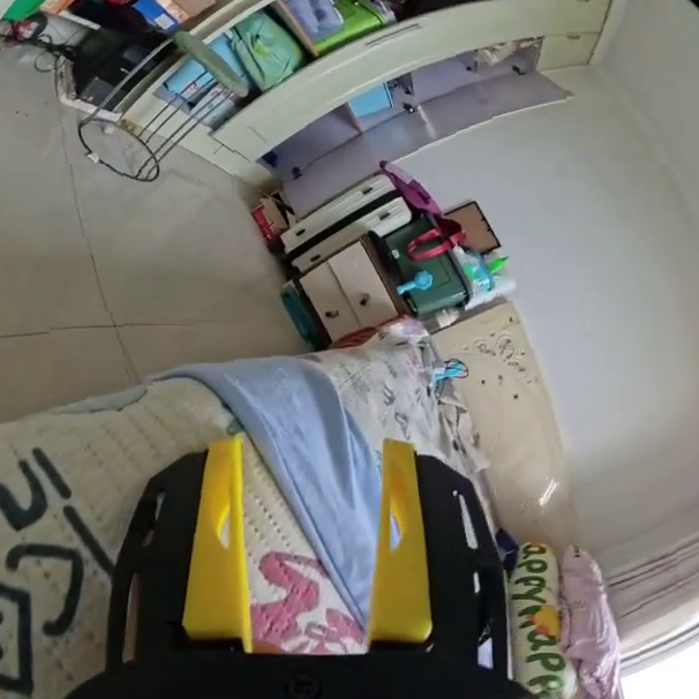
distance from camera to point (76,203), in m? approximately 1.05 m
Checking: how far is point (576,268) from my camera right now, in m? approximately 2.77 m
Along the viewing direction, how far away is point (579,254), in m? approximately 2.76 m
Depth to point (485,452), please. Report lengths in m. approximately 2.69 m
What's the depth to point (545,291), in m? approximately 2.85 m
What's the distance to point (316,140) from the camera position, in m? approximately 3.10 m
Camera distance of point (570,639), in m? approximately 1.31 m
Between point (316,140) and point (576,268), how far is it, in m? approximately 2.79 m
